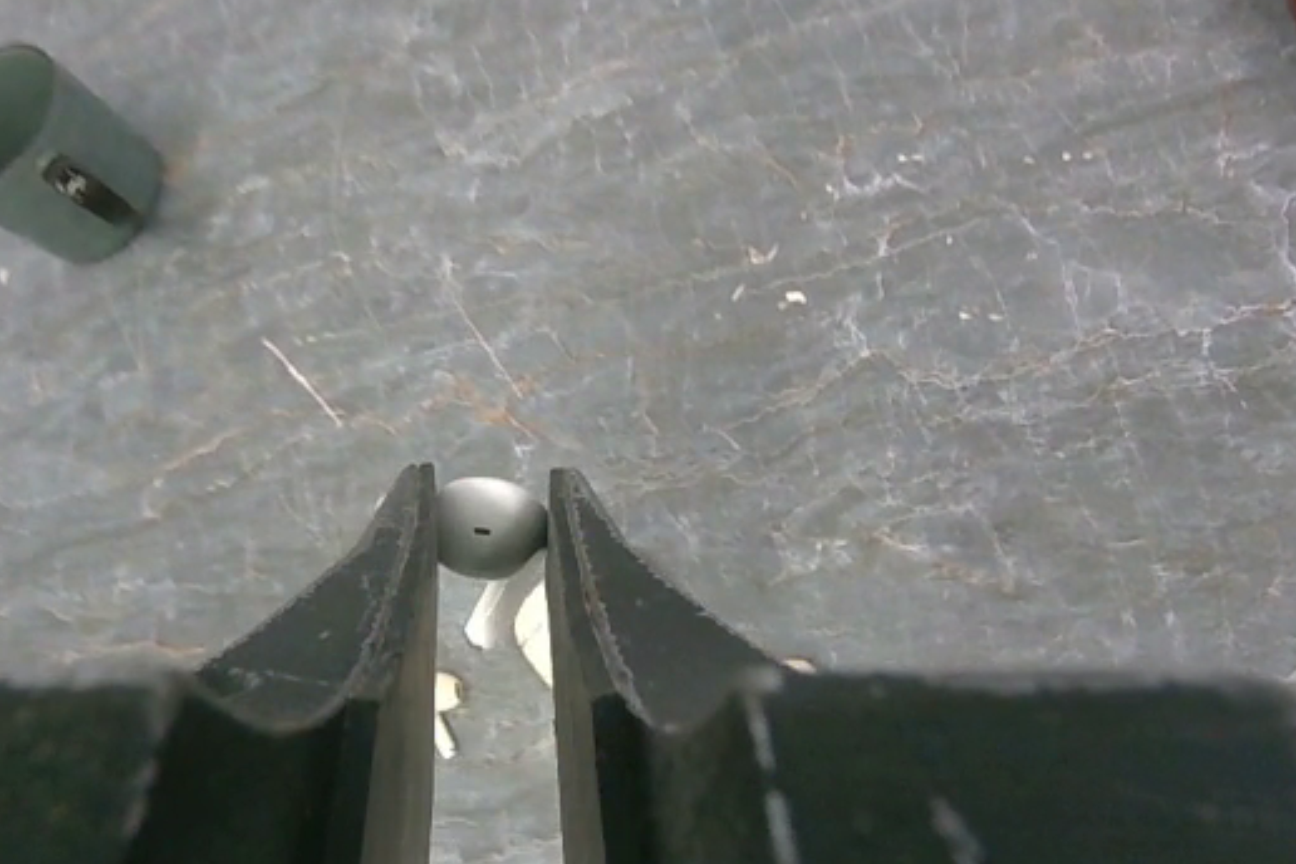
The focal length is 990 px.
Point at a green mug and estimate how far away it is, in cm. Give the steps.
Location: (48, 154)
Opposite edges: (5, 229), (82, 85)
Apparent span = sqrt((82 - 5)**2 + (229 - 85)**2) = 163 px
True span ~ 8.5 cm
Distance = focal length * true span / apparent span = 990 * 8.5 / 163 = 51.6 cm
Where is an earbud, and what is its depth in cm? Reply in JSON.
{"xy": [491, 521], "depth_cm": 14.9}
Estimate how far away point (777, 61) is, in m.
0.445
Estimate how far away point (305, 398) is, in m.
0.470
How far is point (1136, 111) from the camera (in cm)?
38.0
